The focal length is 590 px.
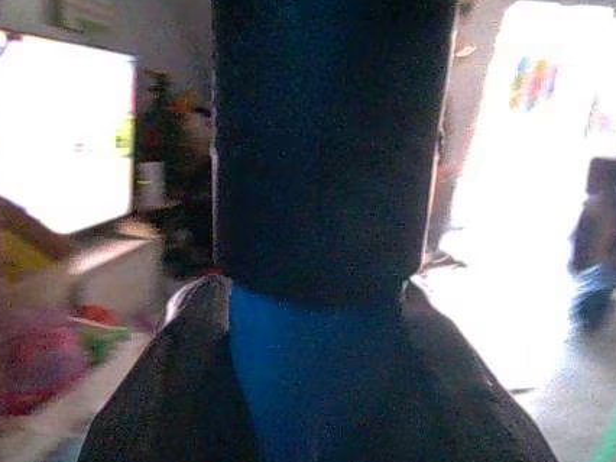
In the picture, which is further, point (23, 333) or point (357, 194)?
point (23, 333)

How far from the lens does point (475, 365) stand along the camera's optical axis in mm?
70

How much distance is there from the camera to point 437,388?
0.065 m

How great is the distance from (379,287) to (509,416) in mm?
20

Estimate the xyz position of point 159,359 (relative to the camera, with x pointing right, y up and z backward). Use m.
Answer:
(-0.017, -0.015, -0.066)

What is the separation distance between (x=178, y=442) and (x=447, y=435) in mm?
28

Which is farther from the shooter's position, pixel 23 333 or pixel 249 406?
pixel 23 333

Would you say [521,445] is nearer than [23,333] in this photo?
Yes

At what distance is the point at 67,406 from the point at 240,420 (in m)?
0.989

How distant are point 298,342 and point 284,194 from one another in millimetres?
16

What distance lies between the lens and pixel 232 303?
6.8 cm

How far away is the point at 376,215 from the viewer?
61 mm

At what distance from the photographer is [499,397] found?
0.220ft

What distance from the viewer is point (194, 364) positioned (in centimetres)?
6.6

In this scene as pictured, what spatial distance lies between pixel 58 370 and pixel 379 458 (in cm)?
97.0

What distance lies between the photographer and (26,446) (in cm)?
85.4

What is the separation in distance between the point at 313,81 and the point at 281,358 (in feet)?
0.096

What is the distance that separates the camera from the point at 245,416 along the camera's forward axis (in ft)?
0.219

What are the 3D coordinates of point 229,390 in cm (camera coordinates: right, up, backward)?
(-0.9, -1.8, -6.7)

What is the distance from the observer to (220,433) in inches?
2.53

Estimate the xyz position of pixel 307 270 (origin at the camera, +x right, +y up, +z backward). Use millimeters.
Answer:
(0, -4, -61)
